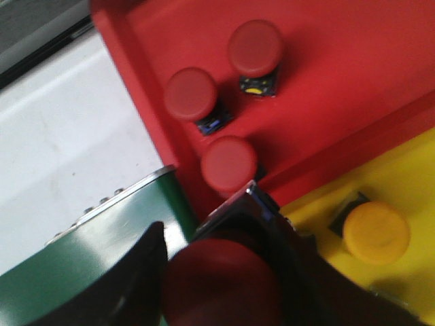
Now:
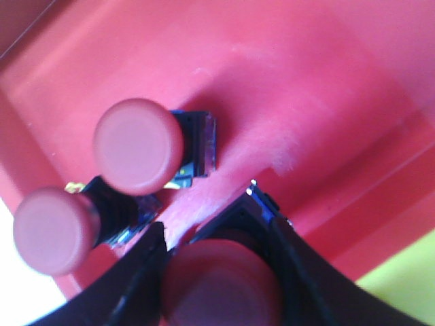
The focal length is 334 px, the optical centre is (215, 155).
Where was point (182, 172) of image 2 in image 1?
[265, 82]
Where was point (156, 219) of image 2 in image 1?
[228, 125]
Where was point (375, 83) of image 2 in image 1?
[393, 54]
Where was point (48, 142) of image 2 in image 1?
[158, 64]
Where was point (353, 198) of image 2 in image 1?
[367, 125]
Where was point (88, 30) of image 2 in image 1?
out of view
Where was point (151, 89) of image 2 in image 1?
hidden
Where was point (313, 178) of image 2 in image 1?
[343, 109]
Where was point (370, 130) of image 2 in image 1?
[385, 82]
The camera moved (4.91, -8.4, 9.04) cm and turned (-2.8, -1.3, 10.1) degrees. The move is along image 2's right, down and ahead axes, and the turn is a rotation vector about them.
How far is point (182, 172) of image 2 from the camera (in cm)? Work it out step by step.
Same point in image 1: (265, 82)
Lens distortion: small
Corrected for the turn = (265, 82) rotated by (2.8, 1.3, -10.1) degrees = (258, 56)
Parallax in y = 56 - 172 = -116 px
Pixels from centre = 56 - 155 = -99 px
Depth = (focal length * move down - pixels from centre * move ahead) / parallax = (334 * (-8.4) - (-99) * 9.04) / (-116) = (-2805.6 - (-894.96)) / (-116) = -1910.64 / (-116) = 16.5 cm
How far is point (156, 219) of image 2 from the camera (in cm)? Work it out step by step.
Same point in image 1: (228, 125)
Lens distortion: small
Corrected for the turn = (228, 125) rotated by (2.8, 1.3, -10.1) degrees = (229, 106)
Parallax in y = 106 - 219 = -113 px
Pixels from centre = 106 - 155 = -49 px
Depth = (focal length * move down - pixels from centre * move ahead) / parallax = (334 * (-8.4) - (-49) * 9.04) / (-113) = (-2805.6 - (-442.96)) / (-113) = -2362.64 / (-113) = 20.9 cm
